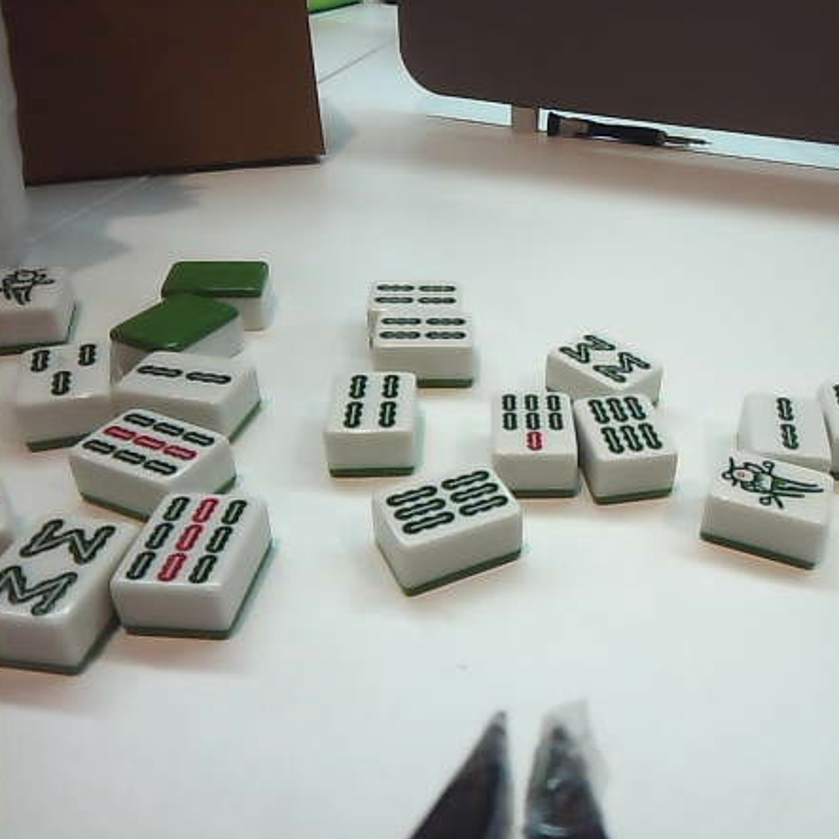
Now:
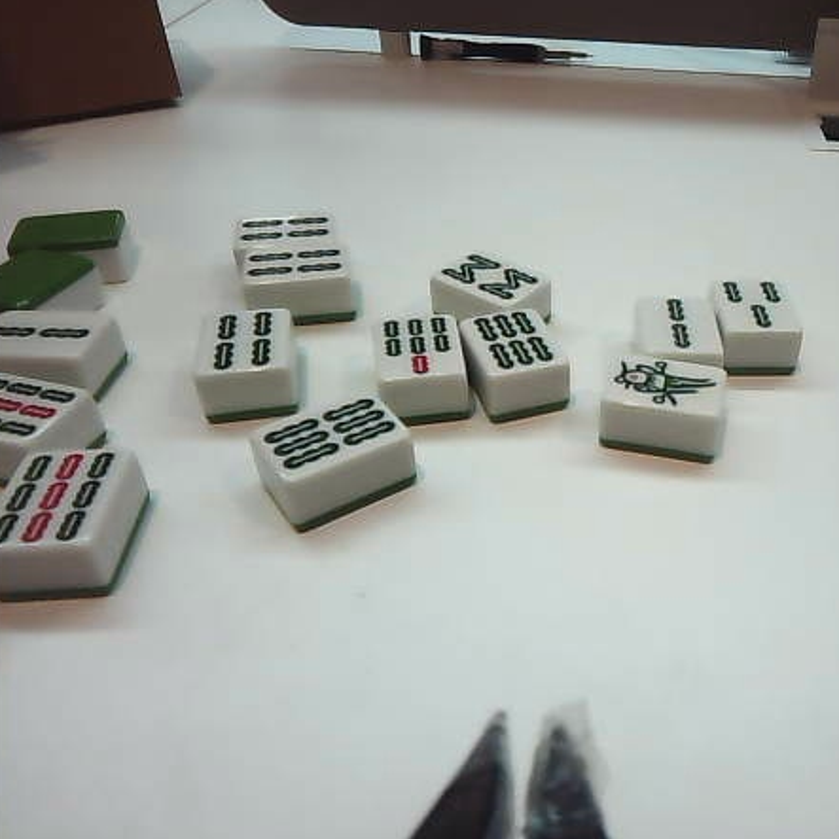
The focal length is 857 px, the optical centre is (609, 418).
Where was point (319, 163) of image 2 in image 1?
[446, 230]
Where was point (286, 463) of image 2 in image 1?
[405, 527]
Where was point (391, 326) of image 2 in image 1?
[509, 400]
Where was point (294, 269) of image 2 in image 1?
[422, 335]
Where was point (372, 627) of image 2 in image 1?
[470, 702]
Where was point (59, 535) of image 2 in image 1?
[192, 577]
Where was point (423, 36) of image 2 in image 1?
[551, 114]
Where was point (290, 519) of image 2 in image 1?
[401, 582]
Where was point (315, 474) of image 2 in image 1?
[431, 541]
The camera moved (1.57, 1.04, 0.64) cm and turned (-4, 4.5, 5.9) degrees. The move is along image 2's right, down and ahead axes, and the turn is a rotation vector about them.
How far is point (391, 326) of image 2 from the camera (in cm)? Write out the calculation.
Same point in image 1: (509, 400)
Lens distortion: small
Corrected for the turn = (509, 400) rotated by (4, -4.5, -5.9) degrees = (435, 354)
Shift in x = 435 - 391 = 44 px
Pixels from centre = 435 - 609 = -174 px
Depth = (focal length * move right - pixels from centre * move ahead) / shift = (857 * 1.57 - (-174) * 0.64) / 44 = (1345.49 - (-111.36)) / 44 = 1456.85 / 44 = 33.1 cm
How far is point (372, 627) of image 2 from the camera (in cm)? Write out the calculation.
Same point in image 1: (470, 702)
Lens distortion: small
Corrected for the turn = (470, 702) rotated by (4, -4.5, -5.9) degrees = (431, 657)
Shift in x = 431 - 372 = 59 px
Pixels from centre = 431 - 609 = -178 px
Depth = (focal length * move right - pixels from centre * move ahead) / shift = (857 * 1.57 - (-178) * 0.64) / 59 = (1345.49 - (-113.92)) / 59 = 1459.41 / 59 = 24.7 cm
